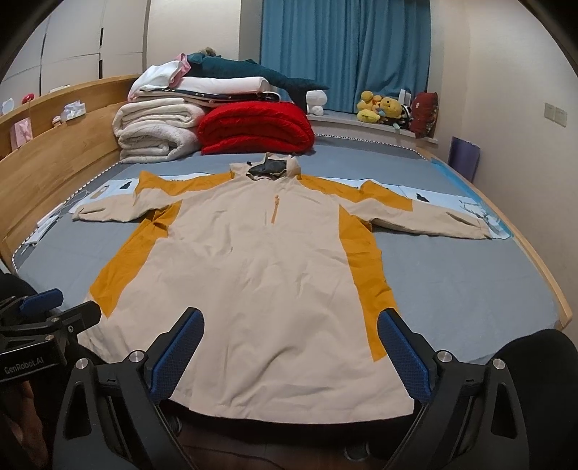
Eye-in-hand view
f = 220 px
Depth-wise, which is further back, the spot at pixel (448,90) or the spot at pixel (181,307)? Of the spot at pixel (448,90) and the spot at pixel (181,307), the camera is farther from the spot at pixel (448,90).
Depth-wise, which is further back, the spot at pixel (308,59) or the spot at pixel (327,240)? Of the spot at pixel (308,59) and the spot at pixel (327,240), the camera is farther from the spot at pixel (308,59).
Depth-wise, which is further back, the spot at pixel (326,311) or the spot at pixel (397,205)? Of the spot at pixel (326,311) and the spot at pixel (397,205), the camera is farther from the spot at pixel (397,205).
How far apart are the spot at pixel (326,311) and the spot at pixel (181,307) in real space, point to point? As the crow flies, the spot at pixel (326,311) to the spot at pixel (181,307) is 9.4 inches.
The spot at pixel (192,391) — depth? The camera is separated from the spot at pixel (192,391) by 9.4 inches.
